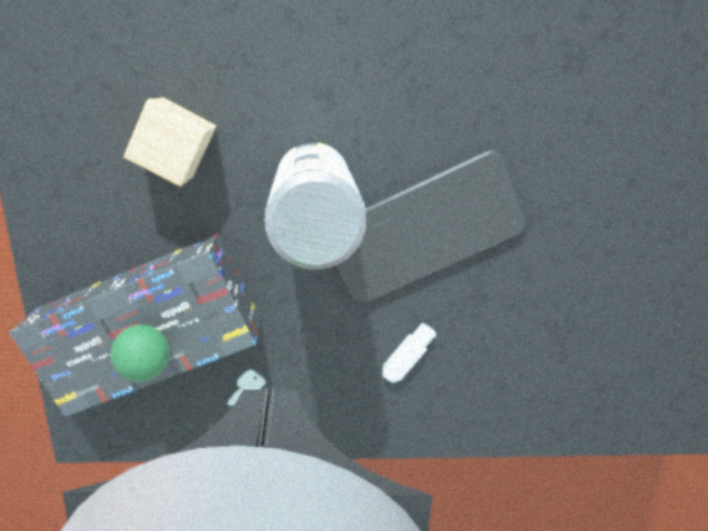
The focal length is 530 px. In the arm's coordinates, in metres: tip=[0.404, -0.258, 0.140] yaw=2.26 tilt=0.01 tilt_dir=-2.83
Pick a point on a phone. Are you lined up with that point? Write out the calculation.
Phone: at (434, 226)
Spot straight below the gripper: (286, 254)
Error right in the image: about 0.108 m
Error up in the image: about -0.017 m (measured parallel to the ground, though from here the point appears above the landing spot)
Image right, in the arm's axes = (cos(yaw), sin(yaw)) = (cos(2.26), sin(2.26)) = (-0.636, 0.772)
Image up, in the arm's axes = (-sin(yaw), cos(yaw)) = (-0.772, -0.636)
Move = error right * image right + error up * image up = 0.108 * (-0.636, 0.772) + (-0.017) * (-0.772, -0.636) = (-0.056, 0.094) m
Goal = tip + move = (0.404, -0.258) + (-0.056, 0.094) = (0.348, -0.164) m
Distance to move = sqrt((-0.056)^2 + 0.094^2) = 0.109 m
Lined up (within 0.02 m)? 0.109 >= 0.02, so no
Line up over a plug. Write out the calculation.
Plug: at (407, 354)
Spot straight below the gripper: (286, 254)
Error right in the image: about 0.096 m
Error up in the image: about -0.126 m
Image right, in the arm's axes = (cos(yaw), sin(yaw)) = (cos(2.26), sin(2.26)) = (-0.636, 0.772)
Image up, in the arm's axes = (-sin(yaw), cos(yaw)) = (-0.772, -0.636)
Move = error right * image right + error up * image up = 0.096 * (-0.636, 0.772) + (-0.126) * (-0.772, -0.636) = (0.036, 0.154) m
Goal = tip + move = (0.404, -0.258) + (0.036, 0.154) = (0.440, -0.104) m
Distance to move = sqrt(0.036^2 + 0.154^2) = 0.158 m
Lined up already (within 0.02 m)? 0.158 >= 0.02, so no
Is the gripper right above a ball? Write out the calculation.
Ball: at (140, 353)
Spot straight below the gripper: (286, 254)
Error right in the image: about -0.100 m
Error up in the image: about -0.089 m
Image right, in the arm's axes = (cos(yaw), sin(yaw)) = (cos(2.26), sin(2.26)) = (-0.636, 0.772)
Image up, in the arm's axes = (-sin(yaw), cos(yaw)) = (-0.772, -0.636)
Move = error right * image right + error up * image up = -0.100 * (-0.636, 0.772) + (-0.089) * (-0.772, -0.636) = (0.132, -0.021) m
Goal = tip + move = (0.404, -0.258) + (0.132, -0.021) = (0.536, -0.279) m
Distance to move = sqrt(0.132^2 + (-0.021)^2) = 0.134 m
Lined up (within 0.02 m)? 0.134 >= 0.02, so no
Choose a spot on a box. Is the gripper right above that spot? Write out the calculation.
Box: at (149, 295)
Spot straight below the gripper: (286, 254)
Error right in the image: about -0.102 m
Error up in the image: about -0.062 m
Image right, in the arm's axes = (cos(yaw), sin(yaw)) = (cos(2.26), sin(2.26)) = (-0.636, 0.772)
Image up, in the arm's axes = (-sin(yaw), cos(yaw)) = (-0.772, -0.636)
Move = error right * image right + error up * image up = -0.102 * (-0.636, 0.772) + (-0.062) * (-0.772, -0.636) = (0.113, -0.039) m
Goal = tip + move = (0.404, -0.258) + (0.113, -0.039) = (0.517, -0.297) m
Distance to move = sqrt(0.113^2 + (-0.039)^2) = 0.120 m
Lined up (within 0.02 m)? 0.120 >= 0.02, so no
